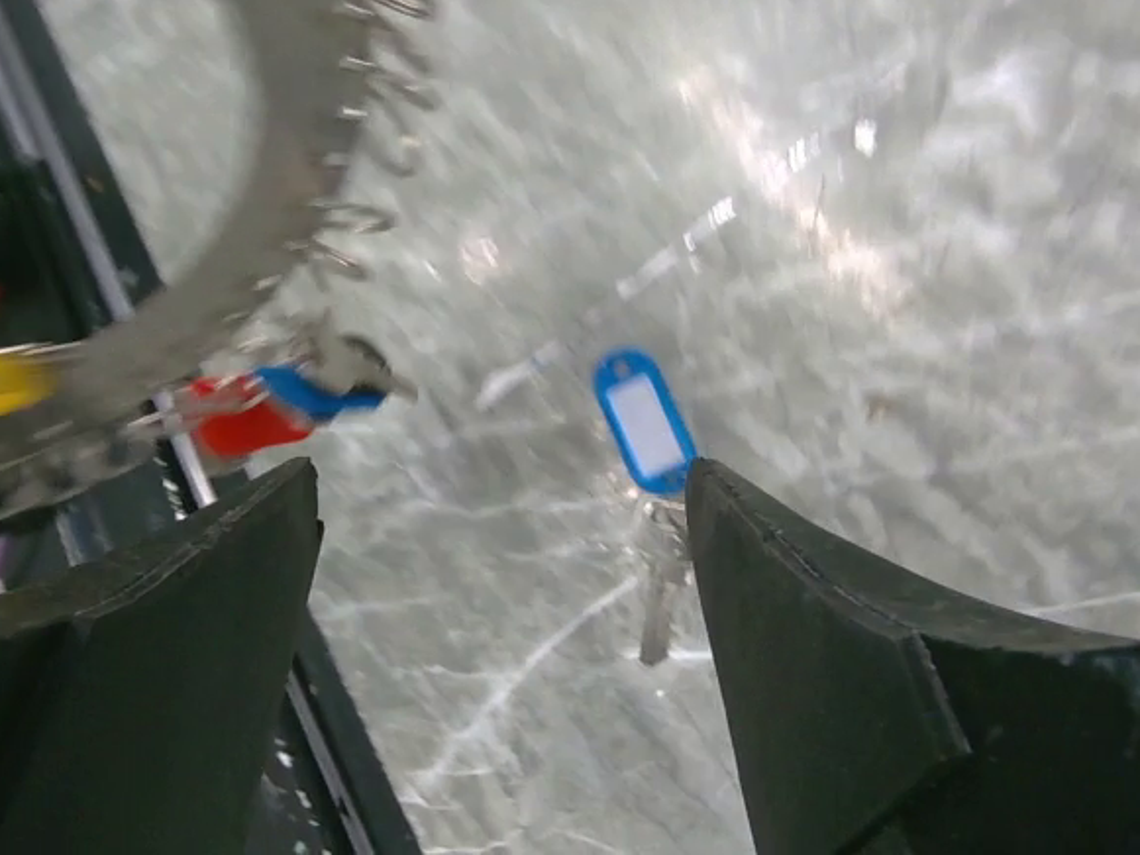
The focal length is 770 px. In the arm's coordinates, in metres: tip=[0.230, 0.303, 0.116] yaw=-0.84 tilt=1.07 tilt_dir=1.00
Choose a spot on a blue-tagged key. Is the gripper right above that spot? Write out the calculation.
Blue-tagged key: at (642, 418)
Going straight down, the gripper lands at: (657, 480)
Offset right in the picture: about -0.005 m
Offset up in the picture: about 0.020 m
Picture right, in the arm's axes = (cos(yaw), sin(yaw)) = (cos(-0.84), sin(-0.84)) = (0.667, -0.745)
Picture up, in the arm's axes = (-sin(yaw), cos(yaw)) = (0.745, 0.667)
Move = offset right * picture right + offset up * picture up = -0.005 * (0.667, -0.745) + 0.020 * (0.745, 0.667) = (0.012, 0.017) m
Target = tip + move = (0.230, 0.303) + (0.012, 0.017) = (0.242, 0.320) m
Length of the move = sqrt(0.012^2 + 0.017^2) = 0.021 m
Lined up (within 0.02 m)? 0.021 >= 0.02, so no
